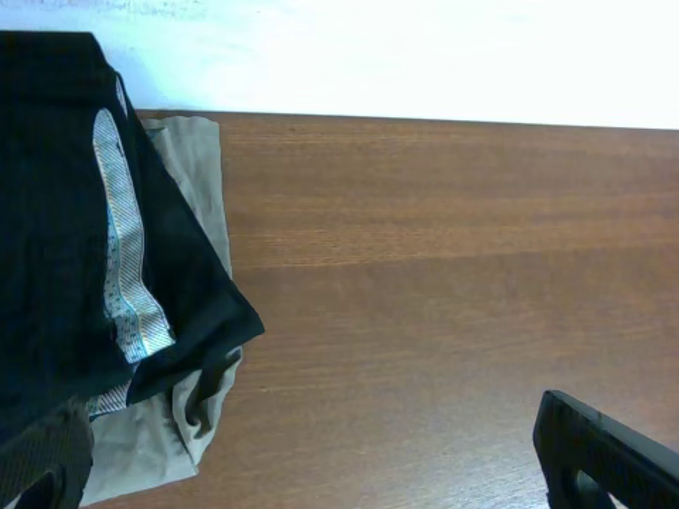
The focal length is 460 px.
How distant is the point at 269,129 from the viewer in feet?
1.426

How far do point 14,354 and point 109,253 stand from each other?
0.270 ft

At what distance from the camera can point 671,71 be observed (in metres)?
0.479

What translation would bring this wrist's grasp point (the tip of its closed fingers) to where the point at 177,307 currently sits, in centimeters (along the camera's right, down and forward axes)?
(-10.9, 0.4, 22.6)

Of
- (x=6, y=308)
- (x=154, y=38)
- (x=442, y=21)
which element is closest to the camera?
(x=6, y=308)

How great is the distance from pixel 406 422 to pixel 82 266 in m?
0.289

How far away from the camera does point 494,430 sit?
42.9 centimetres

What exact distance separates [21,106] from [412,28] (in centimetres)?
28.4

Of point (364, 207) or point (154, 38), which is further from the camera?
point (364, 207)

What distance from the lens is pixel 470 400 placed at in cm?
42.9

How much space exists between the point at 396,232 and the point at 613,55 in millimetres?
257

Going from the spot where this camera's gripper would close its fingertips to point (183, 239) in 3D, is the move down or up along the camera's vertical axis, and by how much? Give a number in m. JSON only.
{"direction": "up", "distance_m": 0.045}

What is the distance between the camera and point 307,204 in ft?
1.402

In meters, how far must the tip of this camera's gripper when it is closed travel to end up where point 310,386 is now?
0.301

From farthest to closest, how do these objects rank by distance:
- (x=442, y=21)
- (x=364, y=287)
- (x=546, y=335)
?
(x=546, y=335) → (x=364, y=287) → (x=442, y=21)

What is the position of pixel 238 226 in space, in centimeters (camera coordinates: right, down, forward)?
(-8.9, -2.4, 40.1)

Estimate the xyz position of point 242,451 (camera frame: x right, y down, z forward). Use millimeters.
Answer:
(-76, 154, 354)

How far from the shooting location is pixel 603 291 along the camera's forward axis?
0.513 m

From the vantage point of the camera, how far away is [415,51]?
15.22 inches

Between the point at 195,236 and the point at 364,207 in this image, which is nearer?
the point at 195,236

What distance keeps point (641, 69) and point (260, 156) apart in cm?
38.7

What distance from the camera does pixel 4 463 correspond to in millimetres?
67

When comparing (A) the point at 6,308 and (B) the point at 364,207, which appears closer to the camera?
(A) the point at 6,308

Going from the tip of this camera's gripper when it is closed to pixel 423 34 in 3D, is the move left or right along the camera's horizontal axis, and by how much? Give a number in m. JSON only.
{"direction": "right", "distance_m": 0.072}

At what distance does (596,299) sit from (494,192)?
6.29 inches

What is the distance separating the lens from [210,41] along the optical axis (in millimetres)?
339

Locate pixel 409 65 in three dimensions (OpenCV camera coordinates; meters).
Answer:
(0.061, -0.165, 0.404)
